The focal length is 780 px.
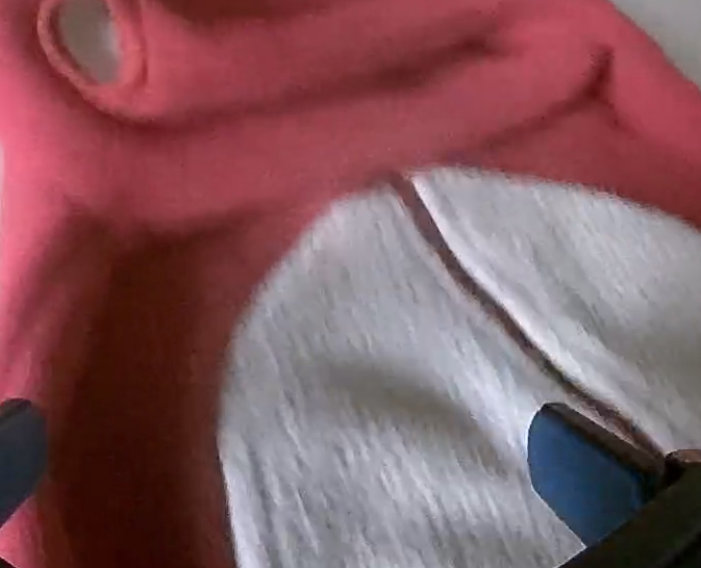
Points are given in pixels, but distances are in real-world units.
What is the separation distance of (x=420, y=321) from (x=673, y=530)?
0.577ft

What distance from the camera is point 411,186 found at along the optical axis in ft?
0.984

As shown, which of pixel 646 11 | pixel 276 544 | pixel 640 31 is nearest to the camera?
pixel 276 544

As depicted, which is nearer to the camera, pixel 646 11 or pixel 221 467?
pixel 221 467

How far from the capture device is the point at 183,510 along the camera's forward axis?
196mm

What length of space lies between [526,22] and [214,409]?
0.792 ft

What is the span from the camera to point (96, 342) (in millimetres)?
227

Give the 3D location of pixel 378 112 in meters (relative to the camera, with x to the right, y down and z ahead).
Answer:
(0.012, -0.068, 0.305)

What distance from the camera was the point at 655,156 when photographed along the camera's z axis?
1.114 ft

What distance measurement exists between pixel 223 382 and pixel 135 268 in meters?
0.052

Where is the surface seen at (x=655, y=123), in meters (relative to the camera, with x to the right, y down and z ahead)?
(0.146, -0.073, 0.344)

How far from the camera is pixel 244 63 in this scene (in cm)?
27.3

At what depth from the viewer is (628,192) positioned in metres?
0.322

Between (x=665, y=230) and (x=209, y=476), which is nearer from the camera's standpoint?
(x=209, y=476)

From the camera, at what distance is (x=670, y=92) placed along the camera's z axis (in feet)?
1.119

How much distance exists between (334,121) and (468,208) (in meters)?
0.062

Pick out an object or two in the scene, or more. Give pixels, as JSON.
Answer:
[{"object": "red garment", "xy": [282, 55]}]

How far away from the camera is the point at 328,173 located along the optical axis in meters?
0.289
